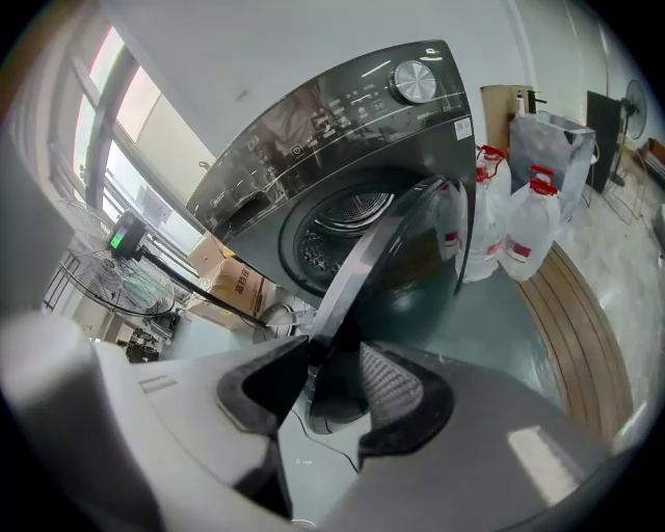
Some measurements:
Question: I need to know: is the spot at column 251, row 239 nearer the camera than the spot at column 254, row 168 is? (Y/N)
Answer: N

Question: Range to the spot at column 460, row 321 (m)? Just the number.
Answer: 0.560

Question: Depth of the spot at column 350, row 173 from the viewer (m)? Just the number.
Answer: 0.238

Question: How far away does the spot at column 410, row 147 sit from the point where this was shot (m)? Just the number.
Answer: 0.205

